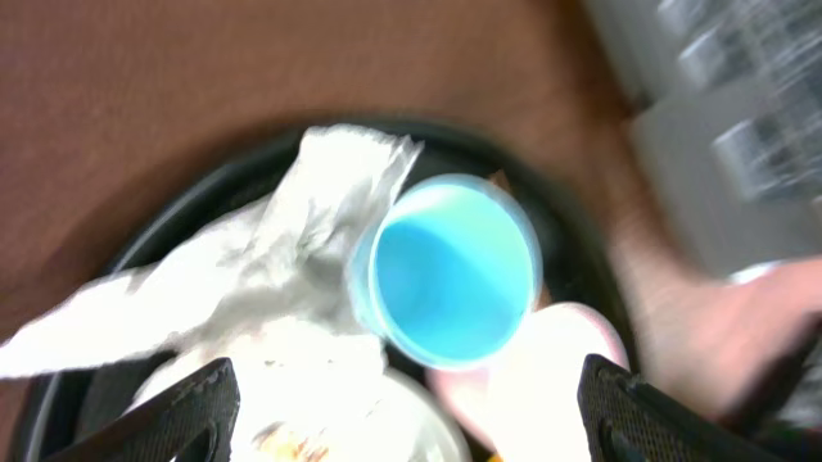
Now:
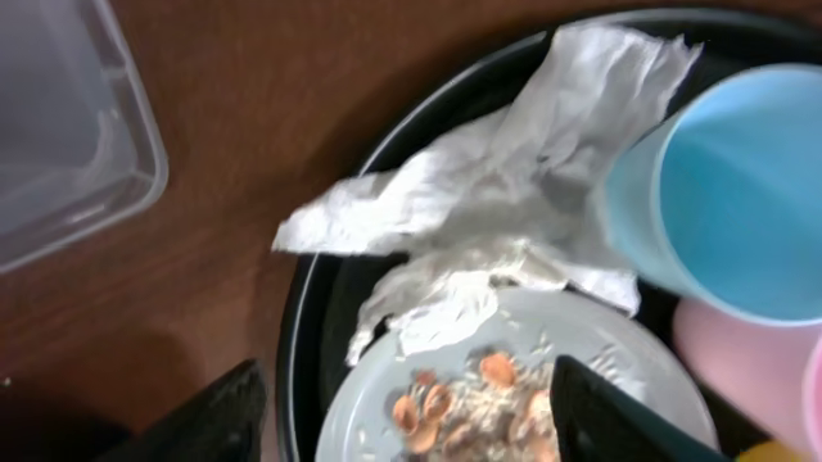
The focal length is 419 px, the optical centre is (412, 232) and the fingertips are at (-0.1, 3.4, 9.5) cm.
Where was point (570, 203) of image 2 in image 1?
[333, 280]
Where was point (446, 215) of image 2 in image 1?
[216, 305]
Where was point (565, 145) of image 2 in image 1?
[321, 232]
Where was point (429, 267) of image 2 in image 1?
[197, 362]
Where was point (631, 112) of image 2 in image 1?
[372, 200]
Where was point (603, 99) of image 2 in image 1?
[350, 190]
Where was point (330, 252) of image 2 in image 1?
[75, 368]
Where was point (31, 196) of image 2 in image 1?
out of view
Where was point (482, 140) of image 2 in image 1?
[244, 232]
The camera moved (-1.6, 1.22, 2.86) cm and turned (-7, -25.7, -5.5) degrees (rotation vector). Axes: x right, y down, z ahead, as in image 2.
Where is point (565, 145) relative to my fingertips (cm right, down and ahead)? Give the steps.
Match in image 1: (321, 232)
Lens distortion: small
Corrected for the turn = (321, 232) rotated by (7, 25.7, 5.5) degrees = (515, 180)
Disparity in x = 515 - 565 = -50 px
Pixels from centre = 515 - 412 = 103 px
Depth = (focal length · move right - pixels from centre · move ahead) / disparity = (419 · (-1.6) - 103 · 2.86) / (-50) = (-670.4 - 294.58) / (-50) = -964.98 / (-50) = 19.3 cm
Right of the camera = (x - centre x) · depth / focal length = (565 - 412) · 19.3 / 419 = 7.0 cm
Down from the camera = (y - centre y) · depth / focal length = (145 - 232) · 19.3 / 419 = -4.0 cm
Offset = (right, down, depth) - fingertips = (7.0, -4.0, 19.3) - (-0.1, 3.4, 9.5) = (7.1, -7.4, 9.8) cm
Would the fingertips close on that exact spot? no
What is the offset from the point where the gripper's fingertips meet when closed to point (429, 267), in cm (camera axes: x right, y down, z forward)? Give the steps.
Match in image 1: (197, 362)
Lens distortion: small
Corrected for the turn = (197, 362) rotated by (7, 25.7, 5.5) degrees = (396, 286)
Disparity in x = 396 - 429 = -33 px
Pixels from centre = 396 - 412 = -16 px
Depth = (focal length · move right - pixels from centre · move ahead) / disparity = (419 · (-1.6) - (-16) · 2.86) / (-33) = (-670.4 - (-45.76)) / (-33) = -624.64 / (-33) = 18.9 cm
Right of the camera = (x - centre x) · depth / focal length = (429 - 412) · 18.9 / 419 = 0.8 cm
Down from the camera = (y - centre y) · depth / focal length = (267 - 232) · 18.9 / 419 = 1.6 cm
Offset = (right, down, depth) - fingertips = (0.8, 1.6, 18.9) - (-0.1, 3.4, 9.5) = (0.9, -1.8, 9.4) cm
Would the fingertips close on that exact spot? no
